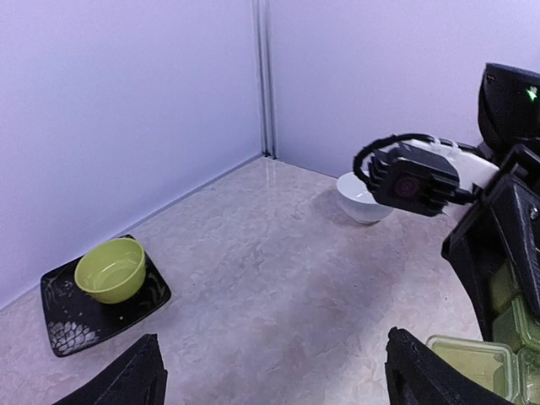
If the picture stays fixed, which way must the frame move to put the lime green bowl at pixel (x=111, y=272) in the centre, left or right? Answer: left
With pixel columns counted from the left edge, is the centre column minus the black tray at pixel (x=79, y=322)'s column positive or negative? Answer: positive
